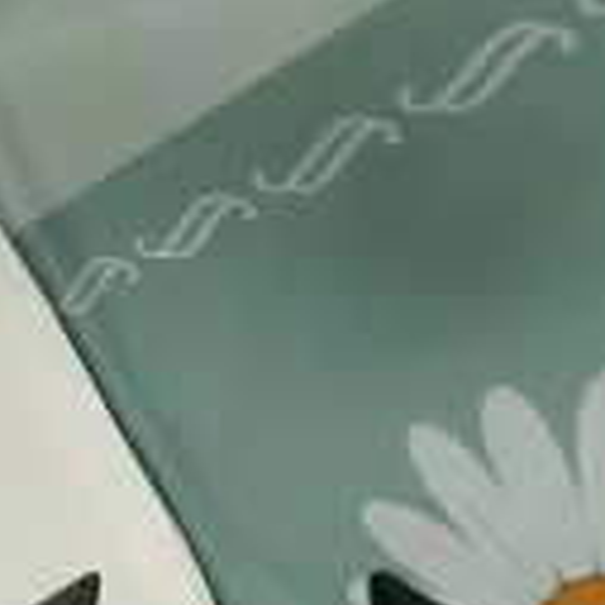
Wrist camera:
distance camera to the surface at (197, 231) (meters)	0.254
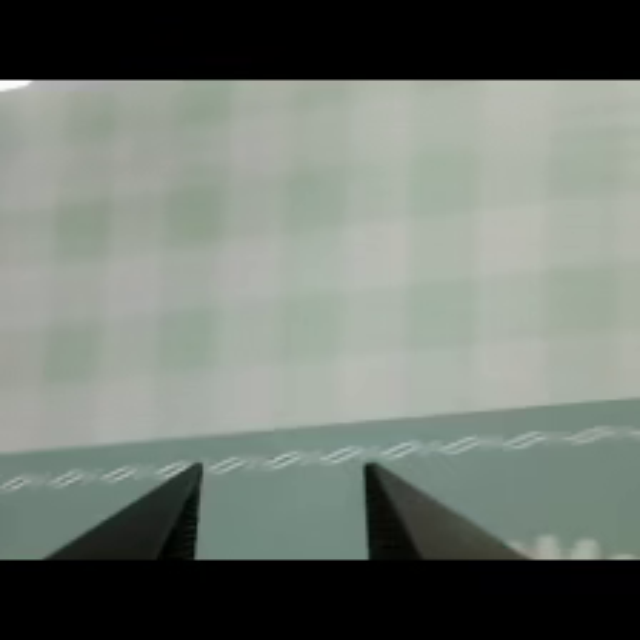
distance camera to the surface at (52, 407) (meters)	0.437
